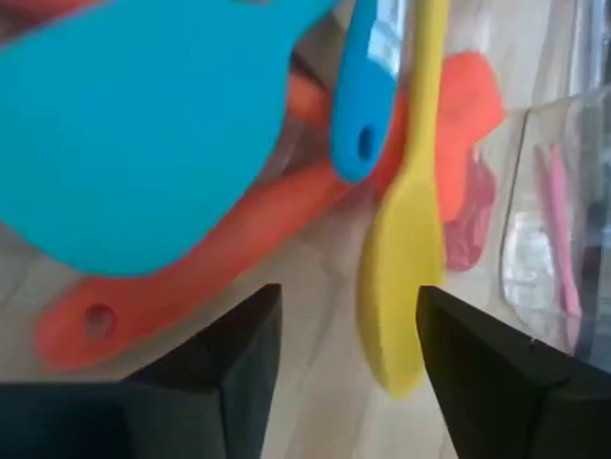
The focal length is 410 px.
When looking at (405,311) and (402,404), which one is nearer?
(405,311)

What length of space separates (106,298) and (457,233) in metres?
0.159

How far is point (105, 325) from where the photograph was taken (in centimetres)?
8.3

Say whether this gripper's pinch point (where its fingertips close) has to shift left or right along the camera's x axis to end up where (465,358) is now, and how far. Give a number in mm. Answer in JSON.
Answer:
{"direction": "right", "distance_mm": 18}

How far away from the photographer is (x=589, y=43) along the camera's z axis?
44.4 centimetres

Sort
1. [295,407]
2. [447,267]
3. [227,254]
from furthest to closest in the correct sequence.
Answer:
[447,267], [295,407], [227,254]

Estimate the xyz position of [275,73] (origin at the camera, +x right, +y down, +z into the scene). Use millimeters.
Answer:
(-6, -34, 91)

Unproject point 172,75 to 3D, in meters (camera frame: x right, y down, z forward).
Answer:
(-0.023, -0.026, 0.071)

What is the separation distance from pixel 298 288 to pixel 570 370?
80mm

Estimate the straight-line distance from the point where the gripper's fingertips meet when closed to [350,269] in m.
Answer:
0.039

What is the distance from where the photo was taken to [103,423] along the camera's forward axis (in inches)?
1.38

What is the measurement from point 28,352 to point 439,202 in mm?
125

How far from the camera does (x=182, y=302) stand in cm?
9.2

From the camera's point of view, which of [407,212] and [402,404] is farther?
[402,404]

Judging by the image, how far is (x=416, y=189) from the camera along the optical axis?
11.6cm

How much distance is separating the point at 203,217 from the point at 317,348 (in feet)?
0.256

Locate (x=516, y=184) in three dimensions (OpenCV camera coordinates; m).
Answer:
(0.141, -0.030, 0.274)

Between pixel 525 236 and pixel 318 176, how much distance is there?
0.760ft

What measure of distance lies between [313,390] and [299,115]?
8.6 centimetres

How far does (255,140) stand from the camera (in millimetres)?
83

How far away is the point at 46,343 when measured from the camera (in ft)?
0.254

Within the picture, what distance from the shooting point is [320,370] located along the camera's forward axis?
0.136 meters

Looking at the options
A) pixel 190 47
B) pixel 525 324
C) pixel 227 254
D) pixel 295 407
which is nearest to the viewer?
pixel 190 47

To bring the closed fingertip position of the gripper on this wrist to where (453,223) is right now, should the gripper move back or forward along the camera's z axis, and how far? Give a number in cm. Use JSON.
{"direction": "forward", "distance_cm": 8.1}

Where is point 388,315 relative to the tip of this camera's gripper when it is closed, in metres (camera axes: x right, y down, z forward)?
(0.008, 0.002, -0.007)

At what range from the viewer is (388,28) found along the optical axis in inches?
4.44
